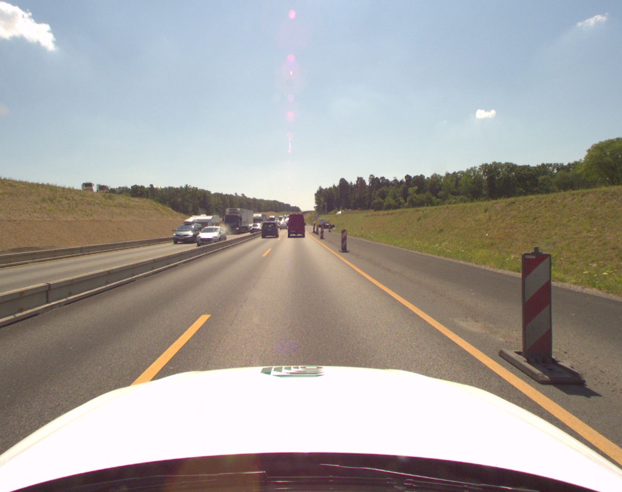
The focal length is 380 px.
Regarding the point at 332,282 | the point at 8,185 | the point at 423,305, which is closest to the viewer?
the point at 423,305

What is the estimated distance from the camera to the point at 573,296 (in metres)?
8.27

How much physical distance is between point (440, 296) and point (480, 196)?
28402 mm

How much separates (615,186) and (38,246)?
190 feet

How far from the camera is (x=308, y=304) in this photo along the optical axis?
722 cm

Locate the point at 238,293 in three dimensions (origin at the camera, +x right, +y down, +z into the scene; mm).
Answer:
(-1696, 1048, 8588)

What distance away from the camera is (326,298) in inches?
311

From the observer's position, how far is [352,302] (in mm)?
7630

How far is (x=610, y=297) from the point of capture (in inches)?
332

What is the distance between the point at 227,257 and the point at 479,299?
12.1 meters

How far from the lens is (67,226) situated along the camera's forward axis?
60790mm

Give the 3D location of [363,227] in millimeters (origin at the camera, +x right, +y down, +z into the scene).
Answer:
(8002, -3044, 60294)

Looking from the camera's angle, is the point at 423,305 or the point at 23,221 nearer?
the point at 423,305

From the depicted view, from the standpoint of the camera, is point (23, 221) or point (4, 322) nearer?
point (4, 322)

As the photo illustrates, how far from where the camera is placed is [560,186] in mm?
20768

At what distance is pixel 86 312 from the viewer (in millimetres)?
6661

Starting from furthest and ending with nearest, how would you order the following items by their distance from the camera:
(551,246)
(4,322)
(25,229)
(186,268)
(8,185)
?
(8,185), (25,229), (551,246), (186,268), (4,322)

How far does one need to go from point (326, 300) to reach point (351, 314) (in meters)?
1.40

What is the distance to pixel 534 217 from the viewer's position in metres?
20.0

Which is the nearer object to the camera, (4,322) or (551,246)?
(4,322)

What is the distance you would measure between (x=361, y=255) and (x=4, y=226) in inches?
2038

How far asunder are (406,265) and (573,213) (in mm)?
9259

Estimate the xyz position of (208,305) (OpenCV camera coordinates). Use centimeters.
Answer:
(-198, 110, 714)
